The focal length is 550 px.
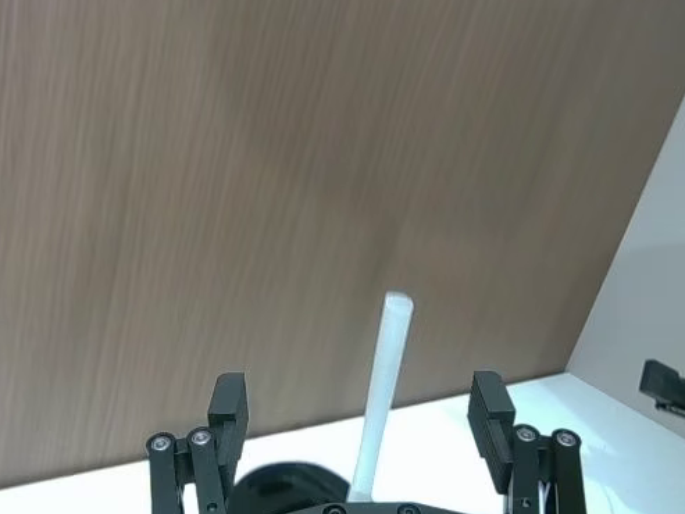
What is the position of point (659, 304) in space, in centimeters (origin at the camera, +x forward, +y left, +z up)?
(72.8, -42.5, -6.4)

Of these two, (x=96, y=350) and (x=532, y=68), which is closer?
(x=96, y=350)

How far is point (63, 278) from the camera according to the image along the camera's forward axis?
0.285 metres

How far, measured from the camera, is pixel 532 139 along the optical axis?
0.523m

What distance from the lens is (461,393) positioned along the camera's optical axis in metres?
0.642

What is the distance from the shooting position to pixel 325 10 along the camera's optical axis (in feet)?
1.076

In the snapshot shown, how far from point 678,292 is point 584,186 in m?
0.220

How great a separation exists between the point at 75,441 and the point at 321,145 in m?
0.241

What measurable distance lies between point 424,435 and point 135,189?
37.1 cm

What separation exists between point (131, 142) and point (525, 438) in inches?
9.19

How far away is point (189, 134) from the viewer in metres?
0.301

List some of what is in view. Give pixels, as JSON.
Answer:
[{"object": "straw", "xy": [382, 395]}]

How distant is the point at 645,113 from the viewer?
0.659 metres

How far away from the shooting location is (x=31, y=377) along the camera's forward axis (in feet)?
0.962

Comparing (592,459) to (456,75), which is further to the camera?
(592,459)

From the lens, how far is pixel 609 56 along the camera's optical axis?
55.6 centimetres

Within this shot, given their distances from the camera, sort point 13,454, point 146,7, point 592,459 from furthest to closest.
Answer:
point 592,459 > point 13,454 > point 146,7

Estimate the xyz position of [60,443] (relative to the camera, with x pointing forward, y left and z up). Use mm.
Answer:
(321, 169, -112)
